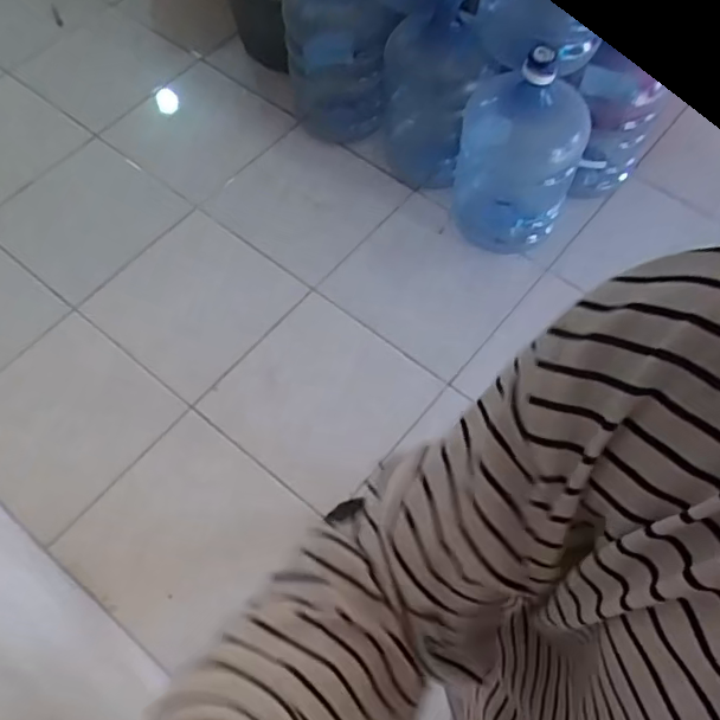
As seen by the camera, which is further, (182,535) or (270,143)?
(270,143)

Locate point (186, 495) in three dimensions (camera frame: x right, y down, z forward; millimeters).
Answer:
(-370, 289, 1491)

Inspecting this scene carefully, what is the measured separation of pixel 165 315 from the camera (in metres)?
1.70

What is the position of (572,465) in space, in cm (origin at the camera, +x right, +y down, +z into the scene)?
(8.1, 4.0, 26.6)

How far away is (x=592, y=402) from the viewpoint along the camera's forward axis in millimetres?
256

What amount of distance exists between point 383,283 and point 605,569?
59.71 inches

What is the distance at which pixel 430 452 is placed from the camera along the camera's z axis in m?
0.39

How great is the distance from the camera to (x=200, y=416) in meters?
1.57

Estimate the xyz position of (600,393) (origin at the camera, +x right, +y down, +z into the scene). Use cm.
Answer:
(8.8, 1.2, 25.4)

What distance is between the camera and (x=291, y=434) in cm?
156.2

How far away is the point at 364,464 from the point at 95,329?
0.72 m

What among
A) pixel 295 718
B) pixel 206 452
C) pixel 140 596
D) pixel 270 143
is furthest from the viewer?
pixel 270 143

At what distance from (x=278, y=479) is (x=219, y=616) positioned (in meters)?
0.30

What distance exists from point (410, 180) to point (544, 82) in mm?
550

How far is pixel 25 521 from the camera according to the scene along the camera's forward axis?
1.43 m

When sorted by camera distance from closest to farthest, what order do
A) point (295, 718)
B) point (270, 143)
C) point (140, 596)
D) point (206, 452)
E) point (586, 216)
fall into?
point (295, 718)
point (140, 596)
point (206, 452)
point (586, 216)
point (270, 143)

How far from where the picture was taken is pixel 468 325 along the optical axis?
1.68 meters

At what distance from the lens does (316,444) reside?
155.8cm

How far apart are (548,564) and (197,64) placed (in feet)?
7.12

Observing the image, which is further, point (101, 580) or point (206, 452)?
point (206, 452)

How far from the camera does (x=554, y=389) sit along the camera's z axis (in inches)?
10.45

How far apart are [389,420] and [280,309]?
1.402ft

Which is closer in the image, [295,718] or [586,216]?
[295,718]
